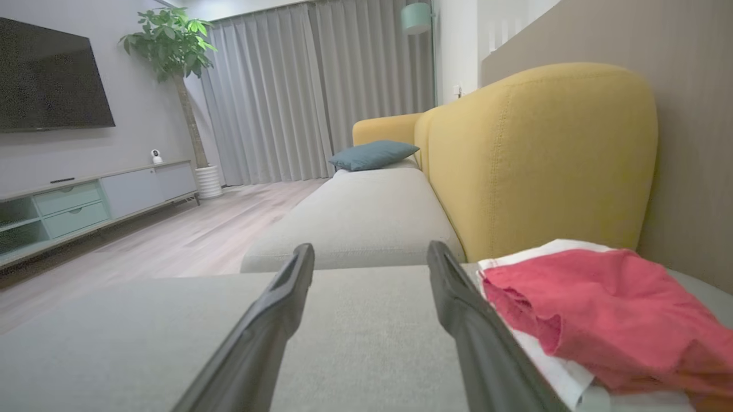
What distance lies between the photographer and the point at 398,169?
5.161ft

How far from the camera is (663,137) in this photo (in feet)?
1.534

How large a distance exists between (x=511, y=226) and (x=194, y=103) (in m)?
4.098

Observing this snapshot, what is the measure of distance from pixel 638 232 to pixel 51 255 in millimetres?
3145

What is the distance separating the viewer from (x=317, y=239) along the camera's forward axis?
0.703 meters

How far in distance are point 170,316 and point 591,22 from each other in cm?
105.3

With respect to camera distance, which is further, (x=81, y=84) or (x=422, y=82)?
(x=422, y=82)

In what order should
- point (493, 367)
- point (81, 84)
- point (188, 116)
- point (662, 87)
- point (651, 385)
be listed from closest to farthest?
1. point (493, 367)
2. point (651, 385)
3. point (662, 87)
4. point (81, 84)
5. point (188, 116)

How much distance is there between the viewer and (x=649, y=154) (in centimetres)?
46.6

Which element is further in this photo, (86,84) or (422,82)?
(422,82)

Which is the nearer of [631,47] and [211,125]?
[631,47]

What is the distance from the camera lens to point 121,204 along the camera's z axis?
2170 mm

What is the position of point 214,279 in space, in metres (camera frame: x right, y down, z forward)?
(-0.274, 0.091, 0.504)

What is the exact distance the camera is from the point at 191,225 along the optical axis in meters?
2.319

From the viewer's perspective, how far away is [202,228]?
2181 mm

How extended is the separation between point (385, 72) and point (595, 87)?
343.7 centimetres

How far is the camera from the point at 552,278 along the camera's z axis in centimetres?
26.7

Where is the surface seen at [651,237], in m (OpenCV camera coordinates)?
(0.530, 0.016, 0.506)

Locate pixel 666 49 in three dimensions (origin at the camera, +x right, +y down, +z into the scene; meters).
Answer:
(0.515, -0.308, 0.450)

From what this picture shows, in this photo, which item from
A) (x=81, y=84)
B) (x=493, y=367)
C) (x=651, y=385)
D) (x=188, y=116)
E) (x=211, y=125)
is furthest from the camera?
(x=211, y=125)

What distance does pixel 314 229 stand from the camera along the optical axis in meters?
0.747

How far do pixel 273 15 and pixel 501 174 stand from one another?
3.983 meters

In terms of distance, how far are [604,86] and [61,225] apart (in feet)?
8.938
